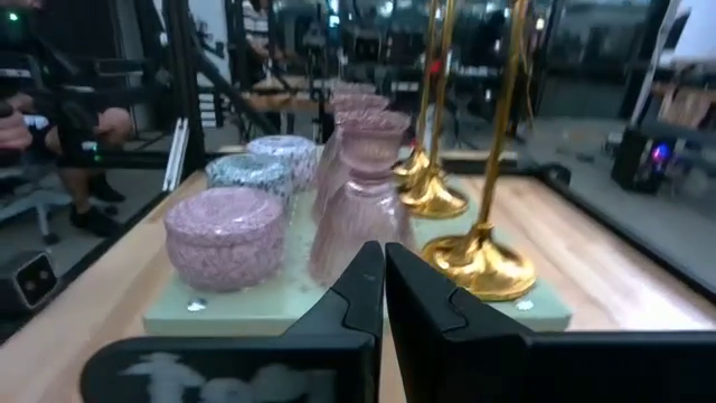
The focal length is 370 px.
- the squat round pink patterned holder at [225, 225] width across: 58 mm
- the squat round pink patterned holder at [225, 225] z distance from camera: 177 mm
